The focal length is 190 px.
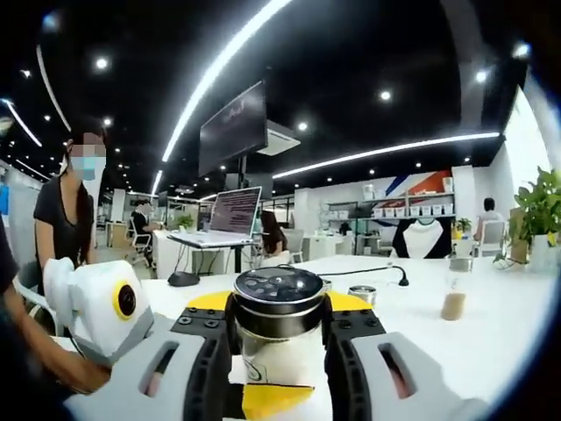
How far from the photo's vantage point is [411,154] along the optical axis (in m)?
3.800

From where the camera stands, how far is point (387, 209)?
4.494m

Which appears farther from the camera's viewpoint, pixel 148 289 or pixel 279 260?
pixel 279 260

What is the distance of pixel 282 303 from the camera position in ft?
0.268

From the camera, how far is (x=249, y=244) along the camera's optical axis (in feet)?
2.426

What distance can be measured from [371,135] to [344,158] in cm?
85.0

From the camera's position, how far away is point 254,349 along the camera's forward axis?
85 millimetres

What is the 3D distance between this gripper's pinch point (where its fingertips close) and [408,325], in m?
0.282

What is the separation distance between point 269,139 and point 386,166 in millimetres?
3683

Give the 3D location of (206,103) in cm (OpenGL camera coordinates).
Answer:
(-120.8, 177.3, -254.2)

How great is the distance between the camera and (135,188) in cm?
563.5

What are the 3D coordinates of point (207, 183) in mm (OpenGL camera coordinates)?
(-2265, 847, -5504)

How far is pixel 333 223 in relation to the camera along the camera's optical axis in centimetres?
560.3

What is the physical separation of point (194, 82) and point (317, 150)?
313.1 centimetres

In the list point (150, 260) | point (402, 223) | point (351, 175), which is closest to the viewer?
point (402, 223)

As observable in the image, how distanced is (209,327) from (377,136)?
4210 millimetres

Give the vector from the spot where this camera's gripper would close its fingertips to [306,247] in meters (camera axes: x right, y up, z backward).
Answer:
(0.525, -0.677, -3.448)

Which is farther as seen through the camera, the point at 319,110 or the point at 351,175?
the point at 351,175

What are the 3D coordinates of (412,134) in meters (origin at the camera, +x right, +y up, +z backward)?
(2.816, 1.605, -2.922)

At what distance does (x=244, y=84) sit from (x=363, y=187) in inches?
168.52

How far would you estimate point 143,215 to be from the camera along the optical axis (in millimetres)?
2723

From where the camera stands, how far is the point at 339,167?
5.207 m

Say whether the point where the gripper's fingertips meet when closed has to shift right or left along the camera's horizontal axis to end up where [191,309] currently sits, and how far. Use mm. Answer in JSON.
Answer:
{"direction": "left", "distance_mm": 53}

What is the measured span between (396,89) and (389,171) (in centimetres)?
328.8

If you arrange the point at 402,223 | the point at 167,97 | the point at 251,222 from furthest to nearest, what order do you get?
the point at 167,97 → the point at 402,223 → the point at 251,222

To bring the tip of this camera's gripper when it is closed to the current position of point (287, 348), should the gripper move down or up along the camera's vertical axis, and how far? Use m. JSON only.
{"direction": "down", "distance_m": 0.021}

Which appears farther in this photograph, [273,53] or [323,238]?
[323,238]
